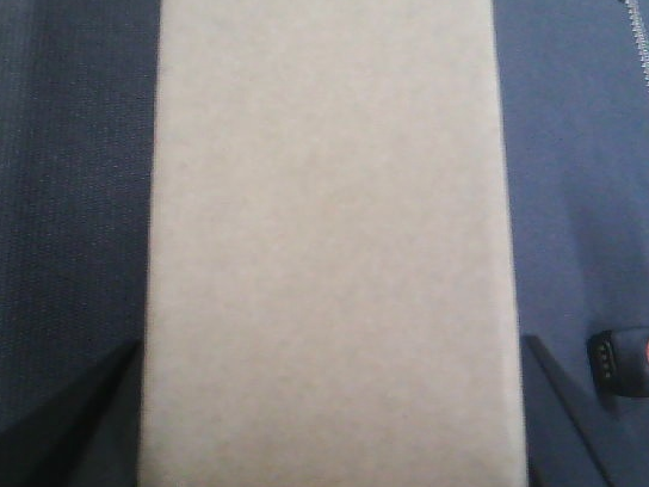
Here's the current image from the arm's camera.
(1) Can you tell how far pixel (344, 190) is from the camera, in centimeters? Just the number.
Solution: 7.6
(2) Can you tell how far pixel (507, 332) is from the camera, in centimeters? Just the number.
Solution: 7.4
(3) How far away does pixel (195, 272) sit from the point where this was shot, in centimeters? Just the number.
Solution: 7.5
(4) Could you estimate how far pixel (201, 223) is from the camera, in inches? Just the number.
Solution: 3.0
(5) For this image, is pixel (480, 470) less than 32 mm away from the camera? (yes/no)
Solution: No.
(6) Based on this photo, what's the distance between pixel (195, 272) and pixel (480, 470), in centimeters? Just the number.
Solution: 4.2
